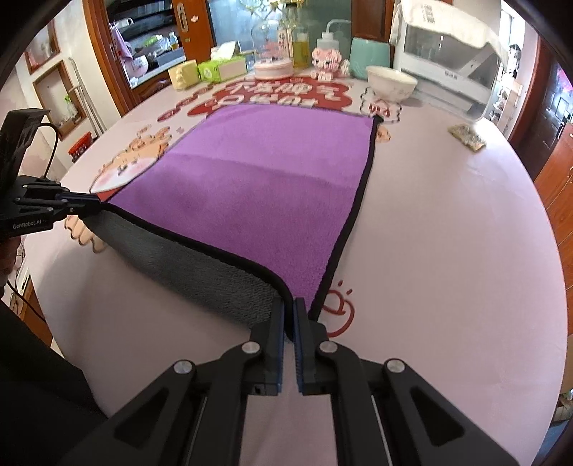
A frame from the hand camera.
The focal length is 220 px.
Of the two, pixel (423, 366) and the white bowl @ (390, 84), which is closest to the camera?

Pixel (423, 366).

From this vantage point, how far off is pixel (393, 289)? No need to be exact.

16 cm.

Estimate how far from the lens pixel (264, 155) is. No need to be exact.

25 cm.

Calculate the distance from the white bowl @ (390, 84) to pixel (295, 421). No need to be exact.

52 cm.

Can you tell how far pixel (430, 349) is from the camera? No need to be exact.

13 cm.

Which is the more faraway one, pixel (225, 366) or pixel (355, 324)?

Pixel (355, 324).

